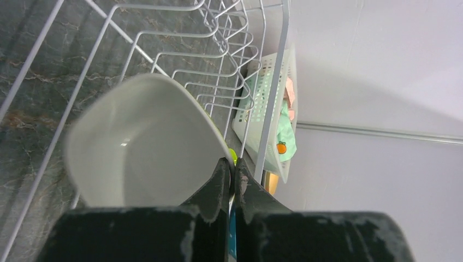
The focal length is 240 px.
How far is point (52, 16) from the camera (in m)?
0.162
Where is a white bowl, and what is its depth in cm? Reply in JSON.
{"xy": [147, 147], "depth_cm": 18.0}
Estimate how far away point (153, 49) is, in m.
0.261
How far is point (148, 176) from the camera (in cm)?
18.0
